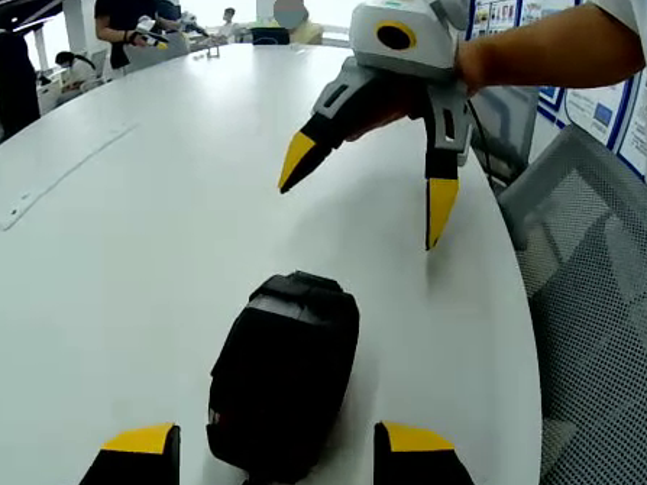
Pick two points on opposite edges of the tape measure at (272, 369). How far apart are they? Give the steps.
Actual span ≈ 4.4 cm
Edges: (221, 347), (343, 400)
Span in the image = sqrt((343 - 221)^2 + (400 - 347)^2) = 133 px
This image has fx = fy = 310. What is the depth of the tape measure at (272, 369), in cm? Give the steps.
Distance = focal length * actual span / span in the image = 310 * 4.4 / 133 = 10.3 cm
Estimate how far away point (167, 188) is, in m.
0.308
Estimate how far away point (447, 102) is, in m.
0.171
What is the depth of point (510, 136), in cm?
88.2
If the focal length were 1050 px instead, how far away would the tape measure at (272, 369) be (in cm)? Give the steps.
Distance = focal length * actual span / span in the image = 1050 * 4.4 / 133 = 34.7 cm
